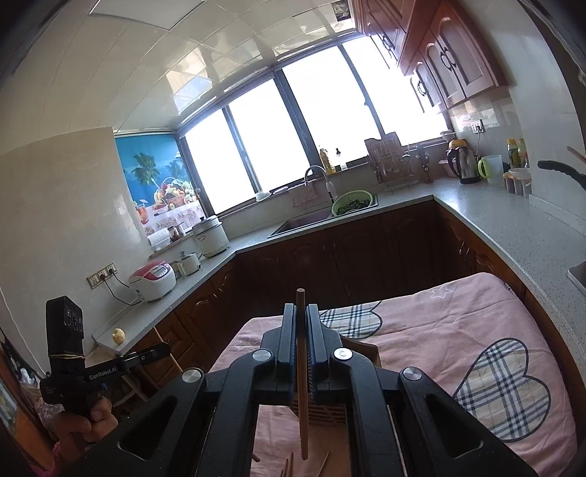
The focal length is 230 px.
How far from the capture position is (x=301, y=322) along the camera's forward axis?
0.113m

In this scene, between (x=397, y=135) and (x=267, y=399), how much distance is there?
1.890m

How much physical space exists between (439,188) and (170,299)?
5.672 feet

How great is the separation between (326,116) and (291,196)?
0.781 metres

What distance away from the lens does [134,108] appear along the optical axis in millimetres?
1315

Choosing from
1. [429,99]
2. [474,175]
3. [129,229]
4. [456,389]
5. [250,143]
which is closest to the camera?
[456,389]

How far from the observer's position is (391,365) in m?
0.355

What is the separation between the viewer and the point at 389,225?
1277mm

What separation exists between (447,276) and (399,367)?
1089 mm

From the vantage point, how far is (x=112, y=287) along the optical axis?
1.176m

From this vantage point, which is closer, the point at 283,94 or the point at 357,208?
the point at 357,208

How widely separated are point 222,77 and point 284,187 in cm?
122.9

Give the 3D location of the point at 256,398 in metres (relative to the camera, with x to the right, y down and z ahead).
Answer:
(-0.013, 0.055, 0.064)

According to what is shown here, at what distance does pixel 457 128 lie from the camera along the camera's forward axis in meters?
1.429

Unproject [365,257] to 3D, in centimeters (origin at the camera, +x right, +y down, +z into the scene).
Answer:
(45.6, 11.7, 138.3)

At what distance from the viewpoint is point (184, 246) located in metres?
1.809

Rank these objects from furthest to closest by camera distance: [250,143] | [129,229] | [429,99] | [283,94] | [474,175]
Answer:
[250,143] > [283,94] > [129,229] > [429,99] > [474,175]

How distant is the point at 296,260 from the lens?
152.5cm

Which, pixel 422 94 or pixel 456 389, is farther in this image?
pixel 422 94

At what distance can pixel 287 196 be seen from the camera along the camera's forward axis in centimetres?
196.6

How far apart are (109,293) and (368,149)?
212.7 centimetres

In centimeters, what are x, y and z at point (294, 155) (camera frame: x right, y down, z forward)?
(1.1, -74.3, 194.5)

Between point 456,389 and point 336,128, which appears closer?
point 456,389
